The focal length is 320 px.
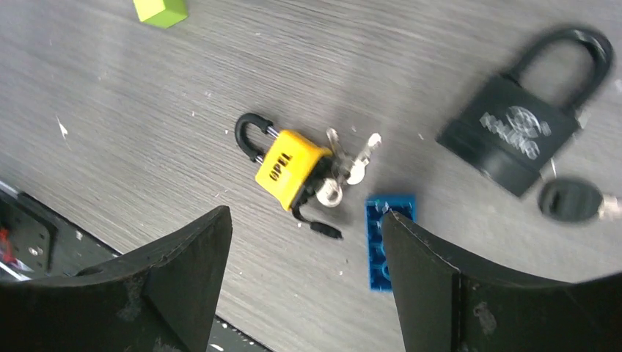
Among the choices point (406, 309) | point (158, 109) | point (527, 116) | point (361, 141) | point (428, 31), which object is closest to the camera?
point (406, 309)

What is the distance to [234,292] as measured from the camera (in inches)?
11.38

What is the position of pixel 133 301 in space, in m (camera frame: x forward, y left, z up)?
(0.066, 0.038, -0.026)

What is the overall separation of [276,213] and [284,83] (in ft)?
0.334

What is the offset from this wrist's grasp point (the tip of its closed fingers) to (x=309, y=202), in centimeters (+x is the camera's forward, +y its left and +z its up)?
(9.5, 0.0, -0.2)

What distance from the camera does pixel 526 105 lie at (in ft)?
0.539

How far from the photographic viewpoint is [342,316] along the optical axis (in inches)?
10.08

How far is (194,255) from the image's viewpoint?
100 mm

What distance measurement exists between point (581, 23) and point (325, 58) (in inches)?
5.65

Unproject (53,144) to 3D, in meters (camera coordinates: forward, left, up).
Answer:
(0.331, 0.273, 0.035)

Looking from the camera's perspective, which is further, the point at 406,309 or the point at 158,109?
the point at 158,109

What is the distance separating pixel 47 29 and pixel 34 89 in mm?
65

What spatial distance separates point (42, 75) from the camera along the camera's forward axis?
0.315m

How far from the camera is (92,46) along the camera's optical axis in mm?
285

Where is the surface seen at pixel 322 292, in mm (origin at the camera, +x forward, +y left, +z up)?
(258, -8, -95)

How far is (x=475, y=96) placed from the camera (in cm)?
17.7

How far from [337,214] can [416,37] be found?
131 mm

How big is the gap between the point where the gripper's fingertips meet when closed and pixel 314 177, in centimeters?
6.6

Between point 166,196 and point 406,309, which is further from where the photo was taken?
point 166,196

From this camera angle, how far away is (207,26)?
242 mm

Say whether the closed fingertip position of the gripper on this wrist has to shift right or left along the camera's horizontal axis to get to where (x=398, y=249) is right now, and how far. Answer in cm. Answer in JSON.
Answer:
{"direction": "right", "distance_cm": 3.6}

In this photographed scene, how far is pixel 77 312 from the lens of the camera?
0.052 metres

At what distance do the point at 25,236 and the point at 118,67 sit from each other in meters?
0.250

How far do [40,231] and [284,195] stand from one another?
32.4cm

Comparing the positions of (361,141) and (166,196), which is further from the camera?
(166,196)

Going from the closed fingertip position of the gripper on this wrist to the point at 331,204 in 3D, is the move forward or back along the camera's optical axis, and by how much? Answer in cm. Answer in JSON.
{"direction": "forward", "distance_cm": 7.2}

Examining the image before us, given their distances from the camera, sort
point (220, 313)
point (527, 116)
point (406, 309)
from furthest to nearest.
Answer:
1. point (220, 313)
2. point (527, 116)
3. point (406, 309)
